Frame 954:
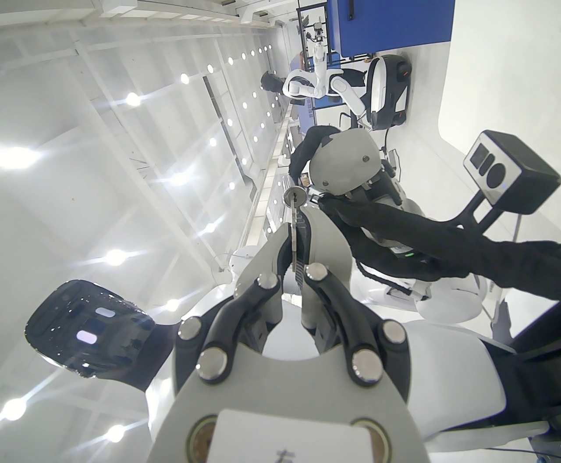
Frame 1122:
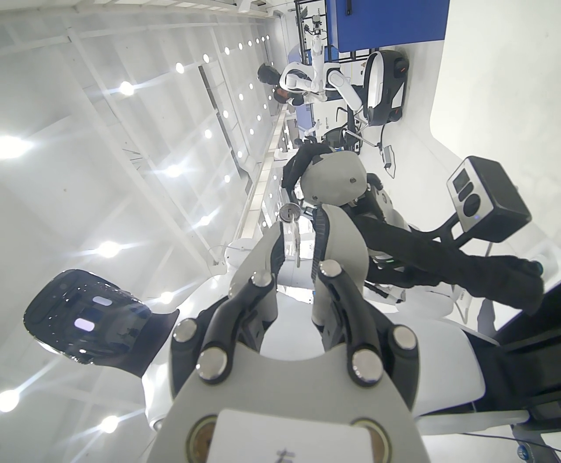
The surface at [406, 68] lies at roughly 5.2 feet from the camera.
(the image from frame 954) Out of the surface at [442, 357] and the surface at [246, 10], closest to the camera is the surface at [442, 357].
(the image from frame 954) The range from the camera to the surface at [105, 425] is 7.8 feet.
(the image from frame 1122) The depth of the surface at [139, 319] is 1.4 feet.
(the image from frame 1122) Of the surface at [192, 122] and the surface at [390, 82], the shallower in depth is the surface at [390, 82].
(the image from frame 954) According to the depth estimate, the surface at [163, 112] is 12.9 feet from the camera.
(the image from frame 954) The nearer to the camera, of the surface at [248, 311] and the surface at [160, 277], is the surface at [248, 311].
